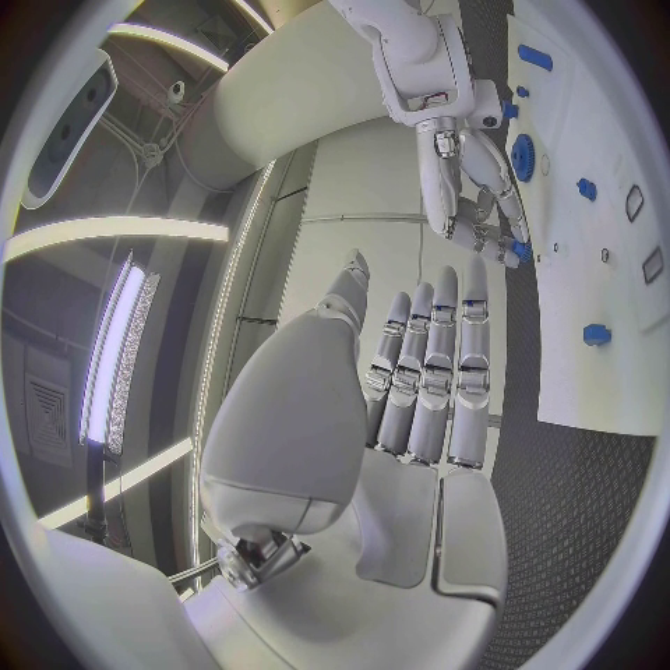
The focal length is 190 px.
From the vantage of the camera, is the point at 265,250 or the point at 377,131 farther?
the point at 265,250

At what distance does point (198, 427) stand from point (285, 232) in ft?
5.488

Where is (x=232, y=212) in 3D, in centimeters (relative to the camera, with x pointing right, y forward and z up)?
(-117.2, 173.4, 111.2)

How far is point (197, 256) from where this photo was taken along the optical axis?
1.794 m

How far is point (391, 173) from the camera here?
1.117 metres

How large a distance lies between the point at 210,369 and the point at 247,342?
410 mm

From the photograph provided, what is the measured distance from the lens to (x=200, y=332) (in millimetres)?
1619

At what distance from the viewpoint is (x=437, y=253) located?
955mm

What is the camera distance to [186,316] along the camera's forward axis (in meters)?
1.744

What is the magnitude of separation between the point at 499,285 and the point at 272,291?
173.1 cm

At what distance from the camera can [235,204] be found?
68.83 inches

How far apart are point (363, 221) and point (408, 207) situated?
0.302 meters

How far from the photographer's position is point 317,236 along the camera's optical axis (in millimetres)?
1267

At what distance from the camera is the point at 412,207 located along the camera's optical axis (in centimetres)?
103.7

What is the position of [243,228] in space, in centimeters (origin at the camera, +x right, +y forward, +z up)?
(-93.7, 162.0, 87.2)

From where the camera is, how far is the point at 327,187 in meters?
1.295

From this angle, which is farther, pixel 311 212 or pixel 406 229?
pixel 311 212

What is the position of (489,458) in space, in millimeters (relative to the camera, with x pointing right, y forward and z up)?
(842, 769, -539)

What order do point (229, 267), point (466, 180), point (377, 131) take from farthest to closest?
point (229, 267), point (377, 131), point (466, 180)

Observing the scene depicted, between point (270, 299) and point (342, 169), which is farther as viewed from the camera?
point (270, 299)

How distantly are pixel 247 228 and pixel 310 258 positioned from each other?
94.2 cm

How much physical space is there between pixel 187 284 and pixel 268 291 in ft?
3.582

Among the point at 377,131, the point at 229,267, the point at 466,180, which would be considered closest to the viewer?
the point at 466,180
